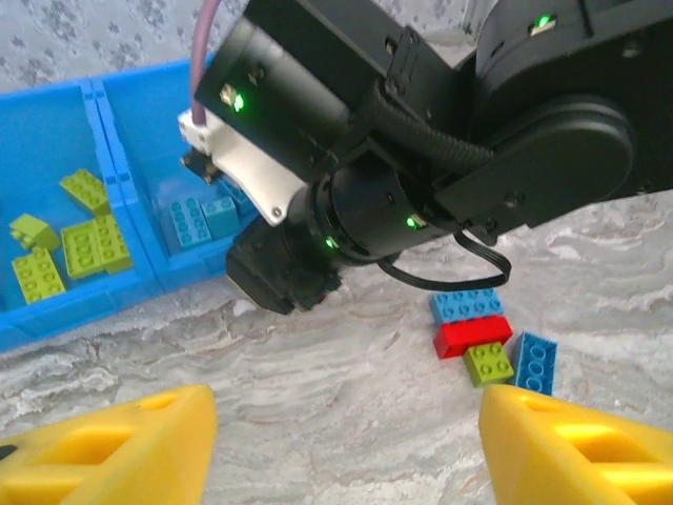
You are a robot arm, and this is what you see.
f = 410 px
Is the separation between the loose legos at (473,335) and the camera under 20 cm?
No.

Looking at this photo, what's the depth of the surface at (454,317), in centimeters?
38.9 cm from the camera.

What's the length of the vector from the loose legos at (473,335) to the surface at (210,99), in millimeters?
roughly 298 mm

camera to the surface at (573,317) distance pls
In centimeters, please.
41.7 cm or so.

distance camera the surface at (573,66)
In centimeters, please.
Roughly 11.1 cm.

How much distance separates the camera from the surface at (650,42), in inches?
Somewhere near 4.0 in.

